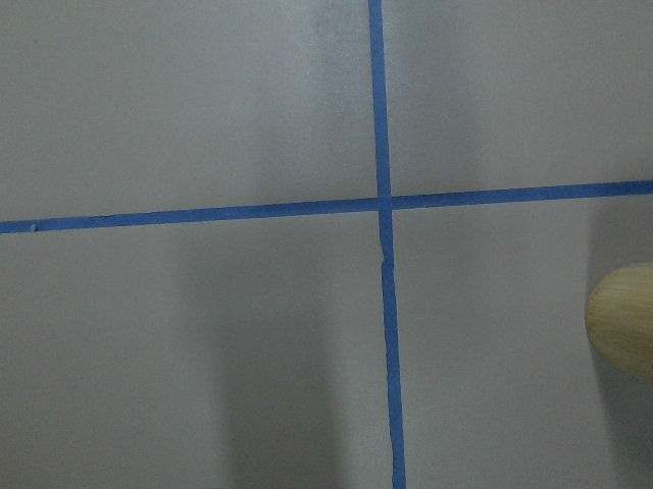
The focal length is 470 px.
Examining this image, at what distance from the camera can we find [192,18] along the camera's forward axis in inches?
15.06

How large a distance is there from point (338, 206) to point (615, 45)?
240 mm

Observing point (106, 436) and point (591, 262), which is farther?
point (106, 436)

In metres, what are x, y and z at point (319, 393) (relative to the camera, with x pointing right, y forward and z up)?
(-0.006, 0.365, -0.117)

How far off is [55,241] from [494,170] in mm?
356

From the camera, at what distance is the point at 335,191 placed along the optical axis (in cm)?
36.8

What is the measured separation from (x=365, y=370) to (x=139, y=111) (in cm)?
27.6

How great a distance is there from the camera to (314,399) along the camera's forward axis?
36.5 cm

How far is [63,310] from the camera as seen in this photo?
1.268 feet

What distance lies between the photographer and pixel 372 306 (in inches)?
14.29

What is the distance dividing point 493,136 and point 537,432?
0.224 metres

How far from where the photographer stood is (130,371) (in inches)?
14.96

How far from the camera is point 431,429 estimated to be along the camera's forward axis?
1.170 ft

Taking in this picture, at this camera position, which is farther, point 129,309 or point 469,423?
point 129,309

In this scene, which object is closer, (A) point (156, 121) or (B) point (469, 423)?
(B) point (469, 423)

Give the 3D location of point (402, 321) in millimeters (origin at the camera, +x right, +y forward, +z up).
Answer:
(57, 361, -60)

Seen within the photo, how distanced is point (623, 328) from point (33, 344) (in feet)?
1.438

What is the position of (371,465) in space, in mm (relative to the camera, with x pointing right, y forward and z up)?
(34, 360, -170)

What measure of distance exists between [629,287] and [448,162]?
148 mm

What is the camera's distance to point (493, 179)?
1.171 ft

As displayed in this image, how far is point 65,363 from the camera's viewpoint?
385 millimetres
